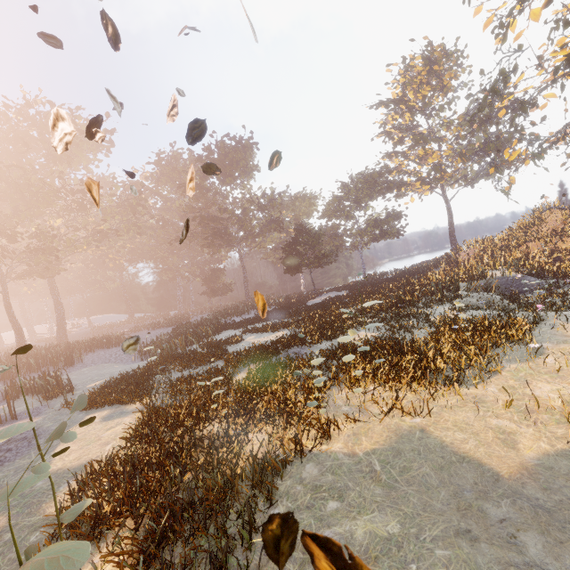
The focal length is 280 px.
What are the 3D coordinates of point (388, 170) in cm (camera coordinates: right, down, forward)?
(1658, -1828, 4553)

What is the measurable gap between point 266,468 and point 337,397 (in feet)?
9.61

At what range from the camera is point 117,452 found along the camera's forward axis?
20.5 ft

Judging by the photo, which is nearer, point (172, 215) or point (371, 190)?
point (371, 190)

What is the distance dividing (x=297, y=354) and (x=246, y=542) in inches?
341

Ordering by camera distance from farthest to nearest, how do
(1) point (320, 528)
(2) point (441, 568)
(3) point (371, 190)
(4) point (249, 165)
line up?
(3) point (371, 190) > (4) point (249, 165) > (1) point (320, 528) > (2) point (441, 568)

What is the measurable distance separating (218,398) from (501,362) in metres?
7.62

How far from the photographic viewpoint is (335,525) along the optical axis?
3785mm

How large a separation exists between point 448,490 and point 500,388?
3.17 m

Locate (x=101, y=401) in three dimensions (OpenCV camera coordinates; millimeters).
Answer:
(-7164, 4527, 11102)

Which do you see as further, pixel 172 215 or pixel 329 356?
pixel 172 215

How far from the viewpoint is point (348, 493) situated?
4262 millimetres

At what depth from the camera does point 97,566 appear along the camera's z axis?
3.88m

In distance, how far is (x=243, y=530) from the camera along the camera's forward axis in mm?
3637

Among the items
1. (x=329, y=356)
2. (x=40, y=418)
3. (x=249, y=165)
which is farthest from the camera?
(x=249, y=165)

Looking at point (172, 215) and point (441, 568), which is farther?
point (172, 215)

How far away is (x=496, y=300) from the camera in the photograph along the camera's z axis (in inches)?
578

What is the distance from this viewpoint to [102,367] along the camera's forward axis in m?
22.6

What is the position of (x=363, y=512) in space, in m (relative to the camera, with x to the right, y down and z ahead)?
(1.08, 3.13, 3.92)

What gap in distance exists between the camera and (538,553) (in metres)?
3.17

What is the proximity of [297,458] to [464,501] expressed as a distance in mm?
2605

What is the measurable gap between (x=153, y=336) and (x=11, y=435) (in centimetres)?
3516

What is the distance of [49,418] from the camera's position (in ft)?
36.2
